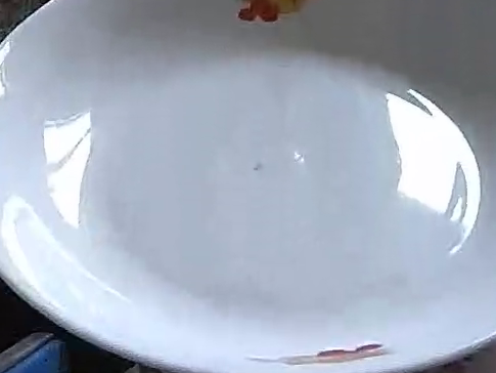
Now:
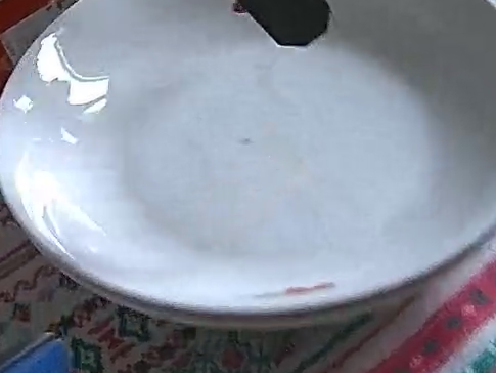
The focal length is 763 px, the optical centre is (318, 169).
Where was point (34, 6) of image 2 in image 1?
out of view
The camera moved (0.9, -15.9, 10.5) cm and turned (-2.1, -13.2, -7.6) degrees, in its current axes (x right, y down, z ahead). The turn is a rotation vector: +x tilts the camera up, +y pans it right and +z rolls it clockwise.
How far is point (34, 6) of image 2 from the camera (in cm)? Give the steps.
In image 1: out of view, so can't triangulate
Depth by eye: about 77.3 cm
